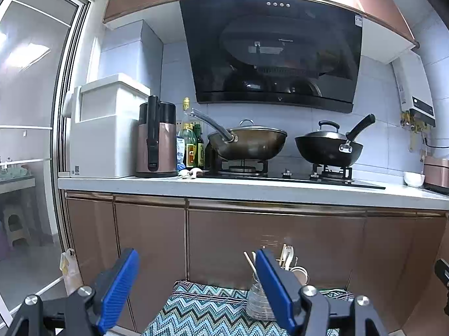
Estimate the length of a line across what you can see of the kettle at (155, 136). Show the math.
Actual size: about 13.0 cm
Edges: (137, 136), (176, 136)
Size in the image = 176 - 137 = 39 px
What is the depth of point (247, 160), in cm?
84.4
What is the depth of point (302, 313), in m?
0.07
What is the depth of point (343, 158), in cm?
61.0
